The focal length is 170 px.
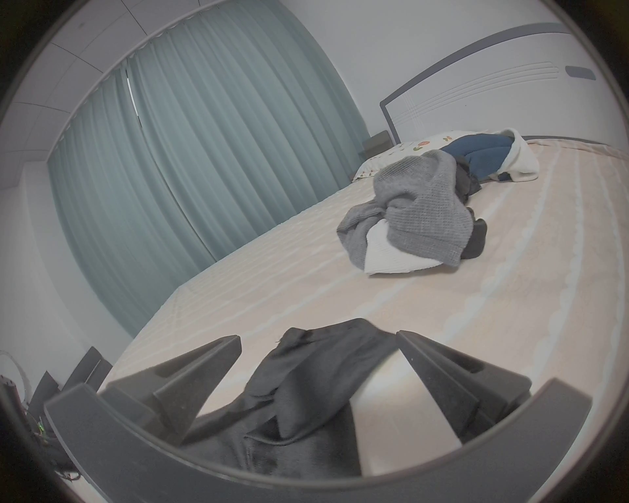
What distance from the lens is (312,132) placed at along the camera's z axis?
120.7cm

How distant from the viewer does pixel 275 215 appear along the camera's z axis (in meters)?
1.315

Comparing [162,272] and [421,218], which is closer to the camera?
[421,218]

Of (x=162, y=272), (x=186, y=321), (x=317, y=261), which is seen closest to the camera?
(x=317, y=261)

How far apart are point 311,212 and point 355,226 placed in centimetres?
60.0

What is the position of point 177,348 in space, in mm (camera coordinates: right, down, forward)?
(-307, 220, 285)

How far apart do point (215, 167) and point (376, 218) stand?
1.322 meters

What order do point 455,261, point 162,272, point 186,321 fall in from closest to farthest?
point 455,261 → point 186,321 → point 162,272

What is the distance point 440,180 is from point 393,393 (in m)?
0.207

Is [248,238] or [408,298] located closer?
[408,298]

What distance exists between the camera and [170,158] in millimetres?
975

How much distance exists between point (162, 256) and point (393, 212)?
5.643 ft

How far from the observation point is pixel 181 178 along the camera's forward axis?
3.445ft

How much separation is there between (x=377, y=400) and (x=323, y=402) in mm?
40

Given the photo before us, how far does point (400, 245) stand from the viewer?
17.8 cm

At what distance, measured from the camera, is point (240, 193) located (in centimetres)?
120.2

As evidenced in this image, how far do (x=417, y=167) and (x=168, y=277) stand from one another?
1.810 metres

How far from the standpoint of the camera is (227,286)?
490 mm

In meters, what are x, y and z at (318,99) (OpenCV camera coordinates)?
(0.043, -1.270, 1.130)

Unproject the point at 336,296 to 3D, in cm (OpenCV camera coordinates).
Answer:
(3.1, 6.0, 22.3)

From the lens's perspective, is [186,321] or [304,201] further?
[304,201]

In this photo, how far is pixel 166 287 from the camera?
124.4 cm

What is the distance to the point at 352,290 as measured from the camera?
0.217m
